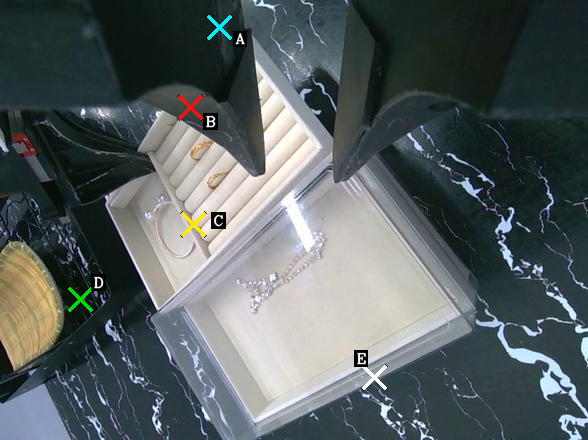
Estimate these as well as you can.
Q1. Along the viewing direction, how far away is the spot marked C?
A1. 365 millimetres

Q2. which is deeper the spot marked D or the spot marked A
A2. the spot marked D

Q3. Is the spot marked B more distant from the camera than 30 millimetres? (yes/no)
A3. yes

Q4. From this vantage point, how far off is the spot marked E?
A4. 257 millimetres

